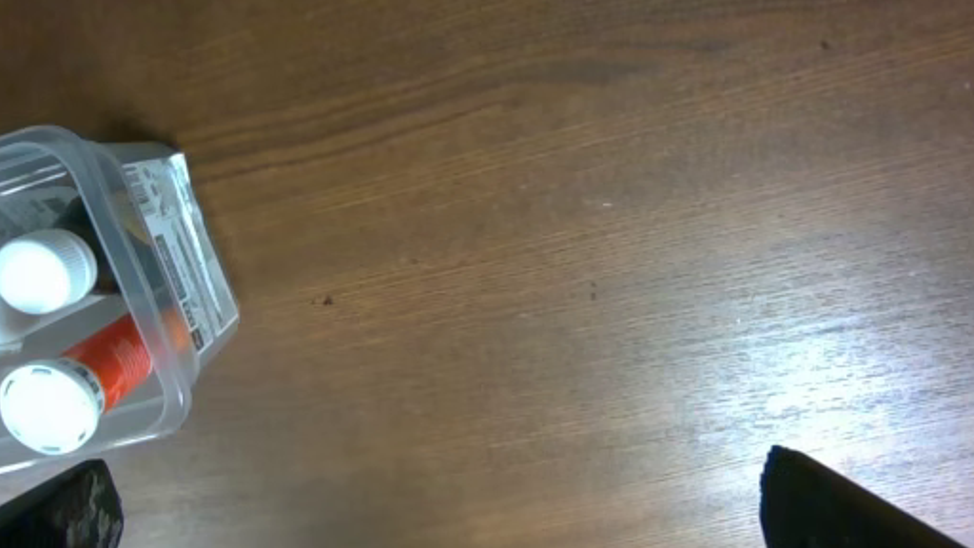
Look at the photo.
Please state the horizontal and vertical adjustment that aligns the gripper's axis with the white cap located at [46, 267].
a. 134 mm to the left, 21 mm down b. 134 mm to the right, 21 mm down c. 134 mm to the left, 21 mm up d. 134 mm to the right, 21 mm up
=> a
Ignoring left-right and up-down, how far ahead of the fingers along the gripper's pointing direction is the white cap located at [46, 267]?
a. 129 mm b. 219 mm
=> a
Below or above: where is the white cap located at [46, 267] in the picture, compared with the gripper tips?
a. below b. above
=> b
